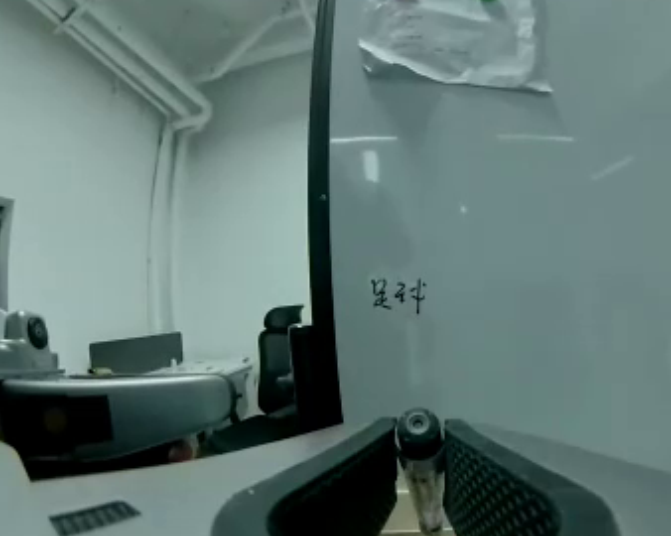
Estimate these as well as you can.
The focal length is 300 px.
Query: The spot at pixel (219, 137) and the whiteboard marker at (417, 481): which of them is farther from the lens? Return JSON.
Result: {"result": "spot at pixel (219, 137)"}
